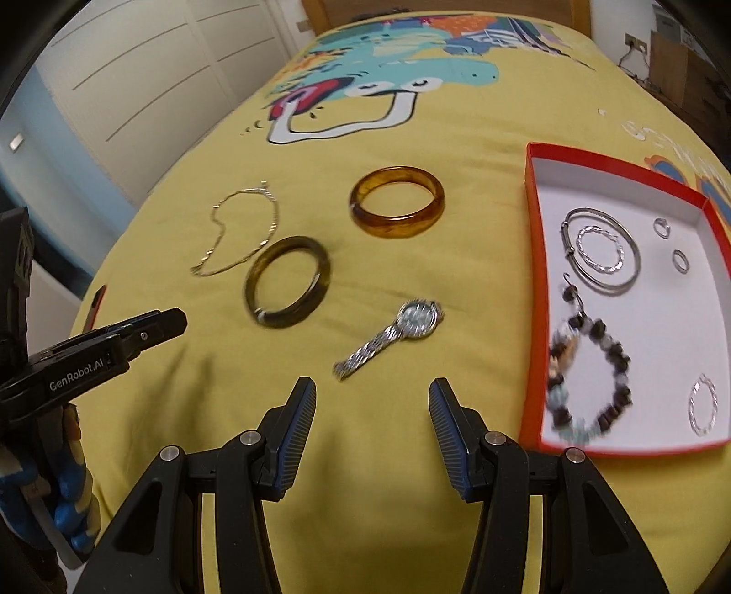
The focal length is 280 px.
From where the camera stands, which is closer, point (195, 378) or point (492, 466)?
point (492, 466)

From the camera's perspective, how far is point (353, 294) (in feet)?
0.609

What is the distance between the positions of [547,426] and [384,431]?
87mm

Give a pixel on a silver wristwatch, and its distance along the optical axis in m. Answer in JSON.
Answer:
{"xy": [393, 336], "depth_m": 0.165}

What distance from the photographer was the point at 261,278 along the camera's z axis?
21.6 cm

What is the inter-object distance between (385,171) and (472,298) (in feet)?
0.446

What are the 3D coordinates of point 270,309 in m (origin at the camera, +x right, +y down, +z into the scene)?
(-0.075, -0.002, 0.199)

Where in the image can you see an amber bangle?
[396,208]

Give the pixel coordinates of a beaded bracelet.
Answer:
(590, 370)

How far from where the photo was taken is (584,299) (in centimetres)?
13.6

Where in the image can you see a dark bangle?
(287,288)

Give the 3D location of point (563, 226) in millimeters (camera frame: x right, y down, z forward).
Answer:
(136, -61, 159)

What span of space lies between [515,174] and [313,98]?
414 mm

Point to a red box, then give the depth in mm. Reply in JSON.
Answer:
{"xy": [539, 283], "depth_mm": 132}

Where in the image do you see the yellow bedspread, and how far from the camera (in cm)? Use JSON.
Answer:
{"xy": [480, 151], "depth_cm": 21.3}

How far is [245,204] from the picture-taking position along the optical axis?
276mm

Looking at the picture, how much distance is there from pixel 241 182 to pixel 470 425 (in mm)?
365

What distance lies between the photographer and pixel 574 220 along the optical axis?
160 millimetres

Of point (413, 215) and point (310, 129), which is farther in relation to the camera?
point (310, 129)

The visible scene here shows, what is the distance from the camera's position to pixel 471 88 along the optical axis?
0.954ft

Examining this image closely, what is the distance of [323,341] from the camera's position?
0.178 m

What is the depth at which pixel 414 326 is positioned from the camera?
0.162m

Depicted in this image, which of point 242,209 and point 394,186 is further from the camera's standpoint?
point 242,209
